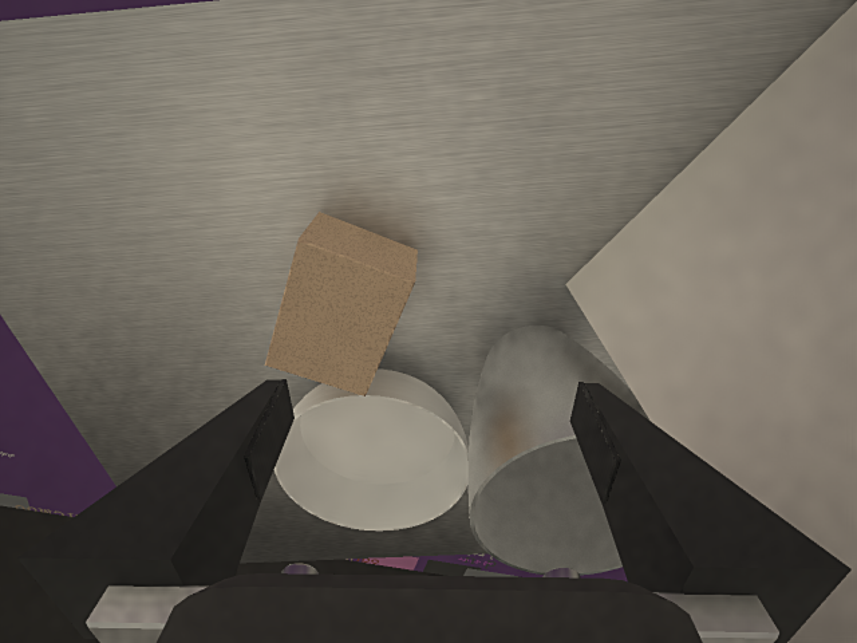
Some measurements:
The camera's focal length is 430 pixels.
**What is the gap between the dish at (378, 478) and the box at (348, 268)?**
0.4 cm

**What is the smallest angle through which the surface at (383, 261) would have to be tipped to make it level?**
90°

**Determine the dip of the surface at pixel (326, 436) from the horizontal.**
0°

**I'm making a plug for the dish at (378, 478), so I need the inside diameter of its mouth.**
12.2 cm

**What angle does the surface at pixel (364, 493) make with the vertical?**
20°

